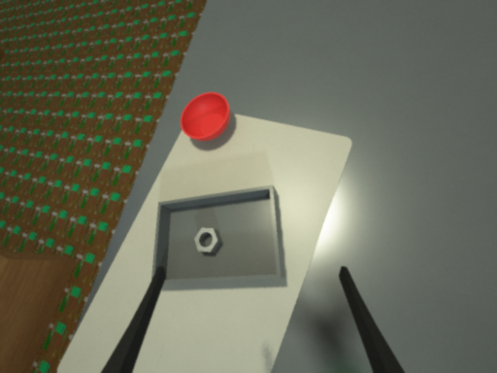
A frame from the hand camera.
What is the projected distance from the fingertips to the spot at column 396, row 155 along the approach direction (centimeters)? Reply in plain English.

19.7 cm in the pointing direction.

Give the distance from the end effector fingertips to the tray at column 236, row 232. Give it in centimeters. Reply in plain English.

About 20.3 cm straight-line.

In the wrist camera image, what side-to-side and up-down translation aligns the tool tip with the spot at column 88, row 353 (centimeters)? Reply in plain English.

24.0 cm left and 28.0 cm down, roughly.

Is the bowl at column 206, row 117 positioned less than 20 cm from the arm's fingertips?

no

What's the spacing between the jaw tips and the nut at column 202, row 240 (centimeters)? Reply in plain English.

I estimate 21.8 cm.

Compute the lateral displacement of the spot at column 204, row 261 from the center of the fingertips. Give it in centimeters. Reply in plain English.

Probably 6.7 cm left.

